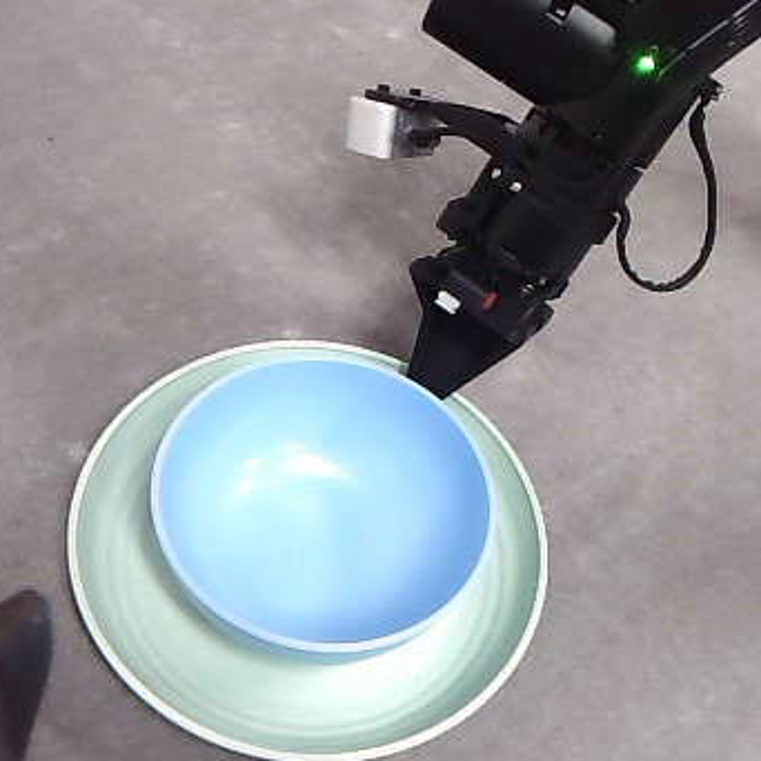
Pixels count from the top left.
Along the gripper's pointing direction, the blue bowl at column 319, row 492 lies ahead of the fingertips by 31 cm.
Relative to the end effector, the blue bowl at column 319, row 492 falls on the left.
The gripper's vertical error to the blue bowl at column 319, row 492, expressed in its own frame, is 14 cm down.
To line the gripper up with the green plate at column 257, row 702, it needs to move 7 cm left.
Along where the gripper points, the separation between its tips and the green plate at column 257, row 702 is 22 cm.
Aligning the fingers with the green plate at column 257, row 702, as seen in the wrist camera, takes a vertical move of 19 cm down.
